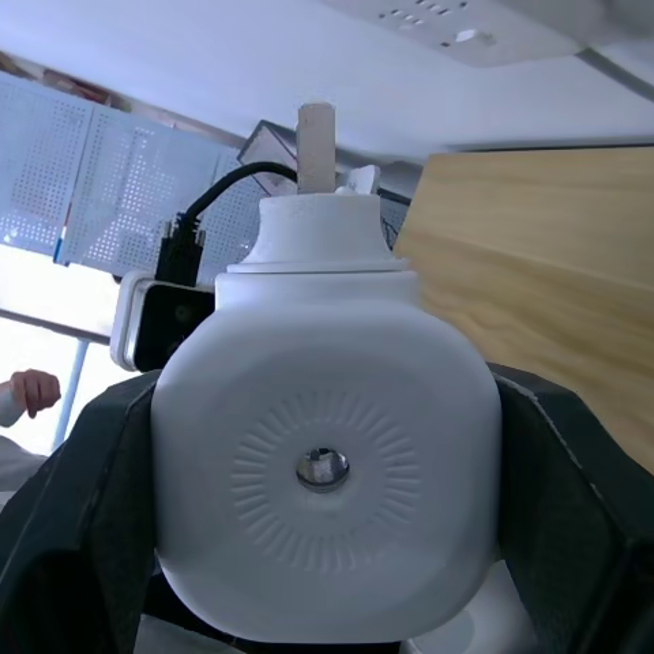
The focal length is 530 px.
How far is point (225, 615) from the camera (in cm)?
8.6
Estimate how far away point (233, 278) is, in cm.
9.1
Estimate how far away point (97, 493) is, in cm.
6.2
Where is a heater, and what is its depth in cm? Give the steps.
Location: (319, 463)
Endpoints: (161, 374), (491, 374)
Span in pixels = 491 - 161 = 330 px
True span ≈ 5.2 cm
Depth = focal length · true span / span in pixels = 530 · 5.2 / 330 = 8.4 cm
